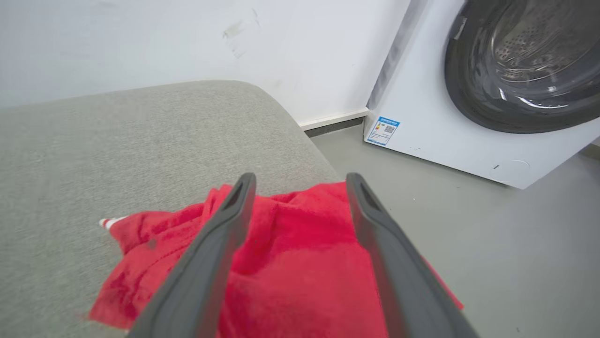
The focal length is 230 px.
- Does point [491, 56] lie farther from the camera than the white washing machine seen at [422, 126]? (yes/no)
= no
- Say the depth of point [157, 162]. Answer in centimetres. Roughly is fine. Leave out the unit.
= 22
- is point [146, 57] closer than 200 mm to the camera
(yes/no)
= no
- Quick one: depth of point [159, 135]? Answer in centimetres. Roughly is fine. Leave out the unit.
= 25
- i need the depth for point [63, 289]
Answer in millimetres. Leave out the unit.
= 140
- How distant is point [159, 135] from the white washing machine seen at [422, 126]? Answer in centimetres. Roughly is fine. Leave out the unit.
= 73
